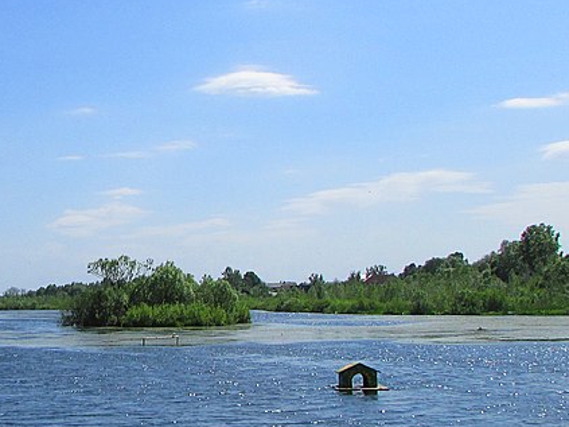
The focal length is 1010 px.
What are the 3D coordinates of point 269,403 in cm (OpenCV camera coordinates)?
(-41, 461, 2493)

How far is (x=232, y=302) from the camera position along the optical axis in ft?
247

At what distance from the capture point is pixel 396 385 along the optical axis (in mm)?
29710

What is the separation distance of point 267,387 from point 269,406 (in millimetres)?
4416

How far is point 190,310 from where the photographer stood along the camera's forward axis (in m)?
70.8

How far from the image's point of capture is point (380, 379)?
1248 inches

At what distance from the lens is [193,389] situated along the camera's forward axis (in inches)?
1109

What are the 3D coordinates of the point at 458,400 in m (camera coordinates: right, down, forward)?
(4.16, 4.61, 26.13)

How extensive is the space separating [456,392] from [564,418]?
501cm

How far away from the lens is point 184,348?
1846 inches

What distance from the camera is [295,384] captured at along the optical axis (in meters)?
29.6

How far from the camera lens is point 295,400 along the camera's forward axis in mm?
25590

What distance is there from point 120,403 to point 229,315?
48.9 m

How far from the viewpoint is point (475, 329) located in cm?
6486

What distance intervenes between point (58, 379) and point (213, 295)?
4383 centimetres

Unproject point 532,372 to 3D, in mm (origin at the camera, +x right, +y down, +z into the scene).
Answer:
(7764, 5100, 34443)
